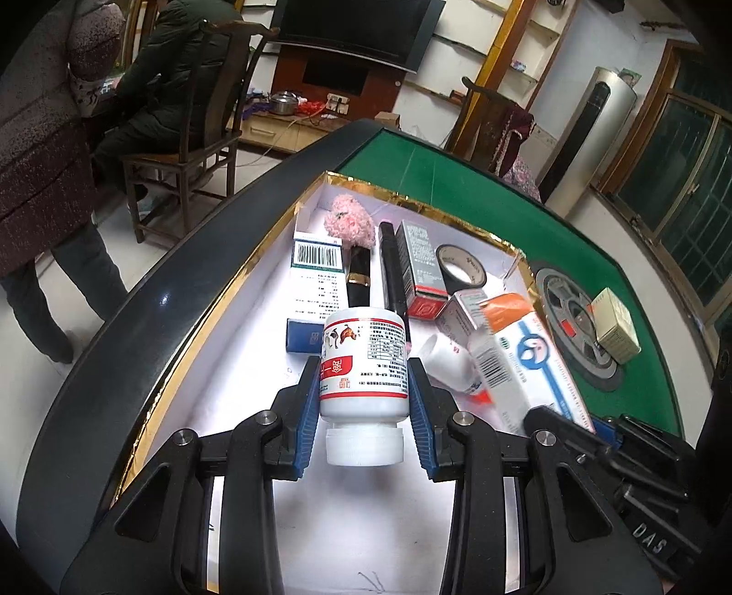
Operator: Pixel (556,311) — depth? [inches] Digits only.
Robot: 11.4
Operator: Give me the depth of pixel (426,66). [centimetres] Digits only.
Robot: 147.3
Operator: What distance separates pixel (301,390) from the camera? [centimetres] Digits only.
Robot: 9.1
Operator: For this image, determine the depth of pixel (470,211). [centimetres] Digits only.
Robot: 39.0
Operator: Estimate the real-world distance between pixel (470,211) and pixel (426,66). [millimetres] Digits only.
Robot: 1911
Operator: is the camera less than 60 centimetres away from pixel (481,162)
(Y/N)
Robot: N.
